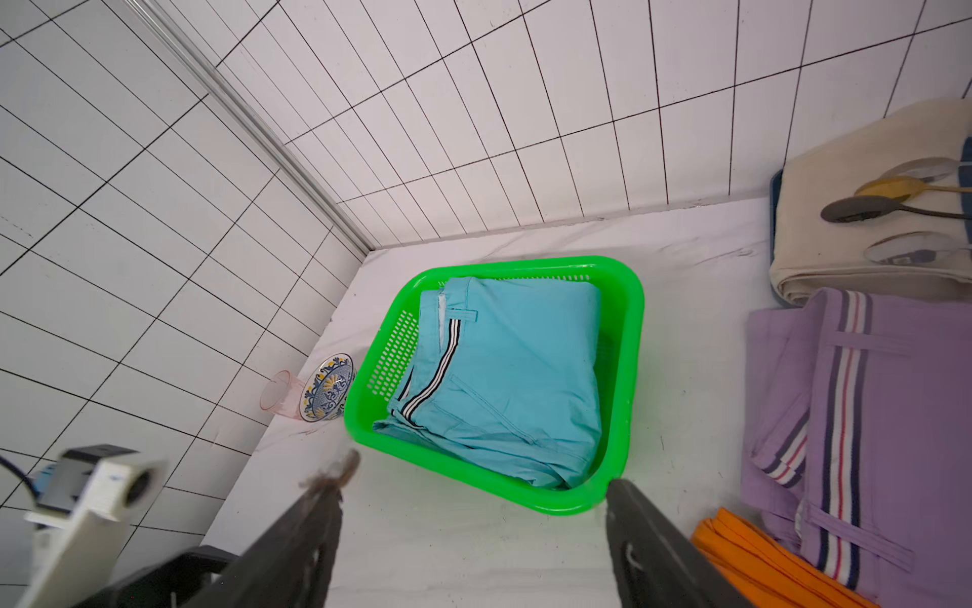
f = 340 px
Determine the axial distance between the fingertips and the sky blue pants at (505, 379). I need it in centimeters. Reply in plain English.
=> The approach-axis offset between the TCP and the sky blue pants at (505, 379) is 26.9 centimeters.
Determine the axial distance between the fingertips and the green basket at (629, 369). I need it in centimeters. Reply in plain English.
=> The approach-axis offset between the TCP and the green basket at (629, 369) is 19.9 centimeters.
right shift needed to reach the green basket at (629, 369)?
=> yes
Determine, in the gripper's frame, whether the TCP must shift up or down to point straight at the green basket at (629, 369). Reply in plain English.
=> For pointing at the green basket at (629, 369), the required vertical shift in gripper coordinates is down.
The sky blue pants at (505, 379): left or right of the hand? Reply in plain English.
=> To line up with the sky blue pants at (505, 379), the gripper must shift right.
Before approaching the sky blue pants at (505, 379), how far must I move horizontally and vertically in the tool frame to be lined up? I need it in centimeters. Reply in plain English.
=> To line the gripper up with the sky blue pants at (505, 379) in its own frame, it should move 3.2 centimeters right and 17.3 centimeters down.
